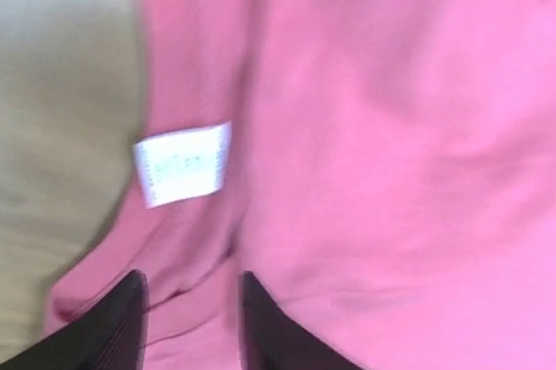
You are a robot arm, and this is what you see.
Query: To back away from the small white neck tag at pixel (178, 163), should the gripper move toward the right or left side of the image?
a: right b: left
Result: a
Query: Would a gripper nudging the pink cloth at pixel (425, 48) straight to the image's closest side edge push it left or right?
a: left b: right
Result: b
